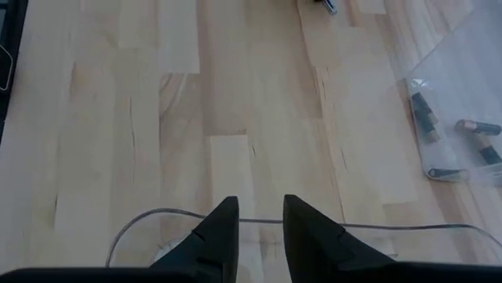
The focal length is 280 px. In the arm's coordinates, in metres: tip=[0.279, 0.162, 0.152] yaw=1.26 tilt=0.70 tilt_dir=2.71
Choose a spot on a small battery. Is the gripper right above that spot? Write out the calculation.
Small battery: at (420, 104)
Going straight down, the gripper lands at: (222, 234)
Offset right in the image ~ 0.242 m
Offset up in the image ~ 0.155 m
Image right, in the arm's axes = (cos(yaw), sin(yaw)) = (cos(1.26), sin(1.26)) = (0.306, 0.952)
Image up, in the arm's axes = (-sin(yaw), cos(yaw)) = (-0.952, 0.306)
Move = offset right * image right + offset up * image up = 0.242 * (0.306, 0.952) + 0.155 * (-0.952, 0.306) = (-0.074, 0.278) m
Goal = tip + move = (0.279, 0.162) + (-0.074, 0.278) = (0.205, 0.440) m
Distance to move = sqrt((-0.074)**2 + 0.278**2) = 0.288 m
Lined up (within 0.02 m)? 0.288 >= 0.02, so no
